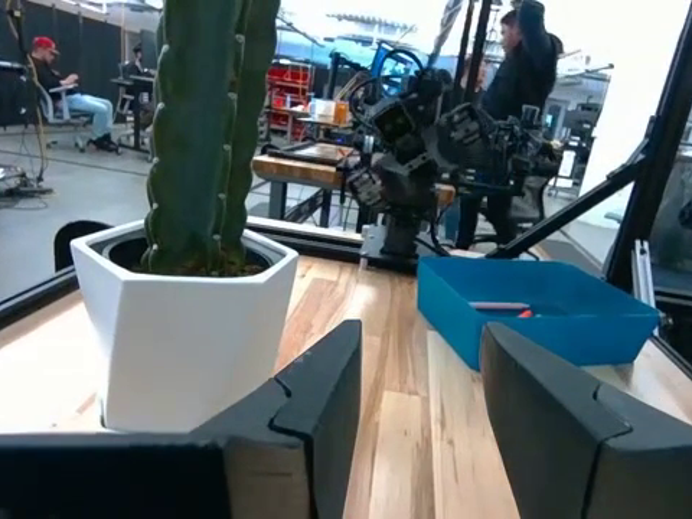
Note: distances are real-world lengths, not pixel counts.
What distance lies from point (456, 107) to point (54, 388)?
0.536 meters

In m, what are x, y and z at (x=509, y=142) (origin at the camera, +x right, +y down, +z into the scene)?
(0.202, -0.145, 0.561)

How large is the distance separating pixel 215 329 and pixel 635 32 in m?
4.386

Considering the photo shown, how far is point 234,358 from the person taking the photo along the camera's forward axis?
1.004 feet

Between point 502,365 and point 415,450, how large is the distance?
1.002 feet

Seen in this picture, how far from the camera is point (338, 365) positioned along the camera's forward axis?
0.081 metres

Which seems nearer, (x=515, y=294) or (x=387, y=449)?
(x=387, y=449)

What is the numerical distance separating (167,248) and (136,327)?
0.055 metres

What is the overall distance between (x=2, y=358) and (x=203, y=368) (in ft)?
0.782

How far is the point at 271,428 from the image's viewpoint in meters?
0.061

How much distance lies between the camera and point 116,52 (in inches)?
194.32

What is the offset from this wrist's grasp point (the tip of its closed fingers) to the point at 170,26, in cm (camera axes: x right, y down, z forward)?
(-11.4, -14.6, 15.3)

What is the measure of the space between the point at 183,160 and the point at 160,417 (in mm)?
163

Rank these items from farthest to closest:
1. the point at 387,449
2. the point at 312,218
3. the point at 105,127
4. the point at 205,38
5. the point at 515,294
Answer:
the point at 105,127
the point at 312,218
the point at 515,294
the point at 387,449
the point at 205,38

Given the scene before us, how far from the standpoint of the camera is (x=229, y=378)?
12.33 inches

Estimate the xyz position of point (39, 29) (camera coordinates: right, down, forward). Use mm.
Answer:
(-2685, -2026, 4349)

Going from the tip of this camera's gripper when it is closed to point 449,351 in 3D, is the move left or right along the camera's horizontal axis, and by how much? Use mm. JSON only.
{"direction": "right", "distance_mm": 98}

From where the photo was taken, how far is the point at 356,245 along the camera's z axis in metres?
0.823

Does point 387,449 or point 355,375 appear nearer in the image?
point 355,375

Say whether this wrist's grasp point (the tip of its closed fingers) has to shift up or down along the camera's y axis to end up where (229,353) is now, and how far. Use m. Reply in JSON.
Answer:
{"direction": "down", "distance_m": 0.040}

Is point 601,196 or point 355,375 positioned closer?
point 355,375

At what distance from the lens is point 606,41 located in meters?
3.630

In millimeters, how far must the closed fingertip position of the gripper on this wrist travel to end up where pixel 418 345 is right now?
434

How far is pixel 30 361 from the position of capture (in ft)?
1.390

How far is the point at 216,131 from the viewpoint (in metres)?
0.283

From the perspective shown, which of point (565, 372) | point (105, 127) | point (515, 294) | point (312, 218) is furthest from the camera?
point (105, 127)

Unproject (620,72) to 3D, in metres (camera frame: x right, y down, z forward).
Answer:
(2.247, -1.529, 3.624)
